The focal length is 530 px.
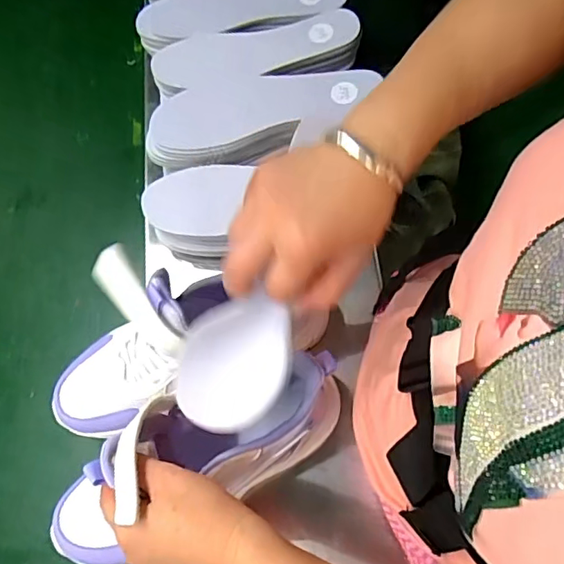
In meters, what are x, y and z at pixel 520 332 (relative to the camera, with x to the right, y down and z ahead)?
(0.100, 0.021, 0.231)

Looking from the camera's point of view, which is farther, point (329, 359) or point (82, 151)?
point (82, 151)

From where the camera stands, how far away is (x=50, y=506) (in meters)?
0.496

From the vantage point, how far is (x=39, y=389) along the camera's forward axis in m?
0.539

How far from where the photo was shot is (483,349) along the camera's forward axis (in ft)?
0.800

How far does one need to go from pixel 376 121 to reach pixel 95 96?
0.525m

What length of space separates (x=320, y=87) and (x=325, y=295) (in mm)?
316

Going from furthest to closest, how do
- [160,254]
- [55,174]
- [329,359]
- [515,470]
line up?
[55,174]
[160,254]
[329,359]
[515,470]

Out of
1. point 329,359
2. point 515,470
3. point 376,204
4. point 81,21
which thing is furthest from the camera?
point 81,21

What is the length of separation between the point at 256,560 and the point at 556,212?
0.236m

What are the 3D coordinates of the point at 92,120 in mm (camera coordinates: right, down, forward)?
(-246, -209, 680)

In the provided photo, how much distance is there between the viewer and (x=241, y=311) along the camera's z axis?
1.063ft

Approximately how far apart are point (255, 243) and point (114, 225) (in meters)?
0.379

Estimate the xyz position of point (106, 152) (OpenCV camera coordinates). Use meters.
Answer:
(-0.221, -0.162, 0.661)

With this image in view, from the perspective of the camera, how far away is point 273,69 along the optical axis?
0.580 m

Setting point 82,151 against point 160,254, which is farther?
point 82,151

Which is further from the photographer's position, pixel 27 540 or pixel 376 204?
pixel 27 540

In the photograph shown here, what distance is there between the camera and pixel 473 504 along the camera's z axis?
0.226 meters

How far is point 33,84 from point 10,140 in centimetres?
9.2

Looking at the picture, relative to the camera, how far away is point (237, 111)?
1.868 feet

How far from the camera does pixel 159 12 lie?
0.615 meters

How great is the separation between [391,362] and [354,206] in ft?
0.398

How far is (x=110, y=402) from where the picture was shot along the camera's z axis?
0.440m
